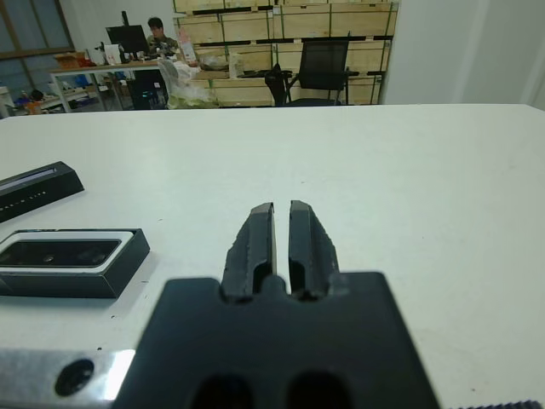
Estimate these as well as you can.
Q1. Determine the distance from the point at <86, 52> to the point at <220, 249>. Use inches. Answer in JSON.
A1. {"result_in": 174.1}

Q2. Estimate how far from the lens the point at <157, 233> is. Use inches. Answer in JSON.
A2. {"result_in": 8.8}

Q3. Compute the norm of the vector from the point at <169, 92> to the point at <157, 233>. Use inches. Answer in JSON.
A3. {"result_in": 106.7}

